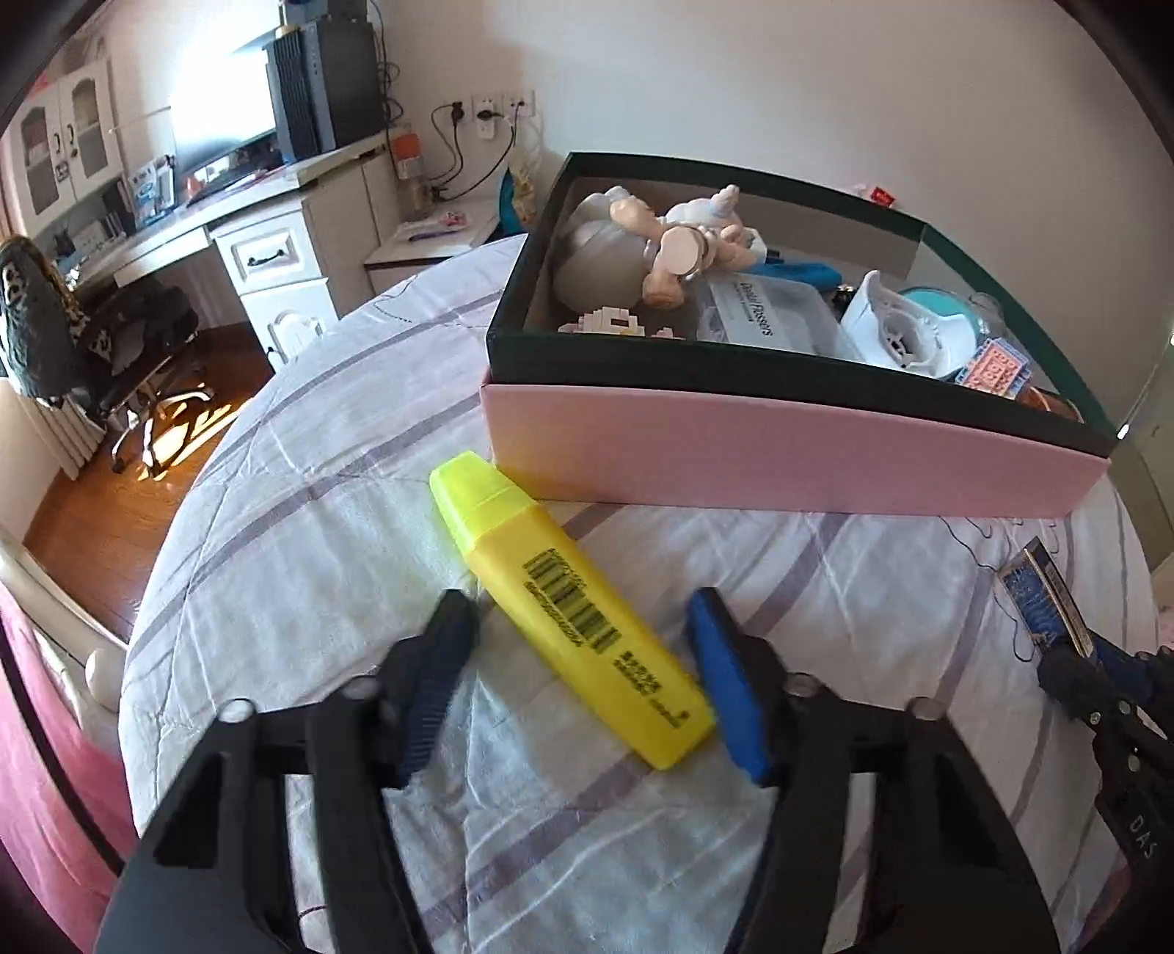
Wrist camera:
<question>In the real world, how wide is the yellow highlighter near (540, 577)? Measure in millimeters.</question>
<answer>24mm</answer>
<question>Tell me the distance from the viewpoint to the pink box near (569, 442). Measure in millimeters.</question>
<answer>120mm</answer>
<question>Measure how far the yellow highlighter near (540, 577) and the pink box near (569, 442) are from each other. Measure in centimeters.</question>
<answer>3.7cm</answer>
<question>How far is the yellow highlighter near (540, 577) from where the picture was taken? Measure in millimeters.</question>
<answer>109mm</answer>
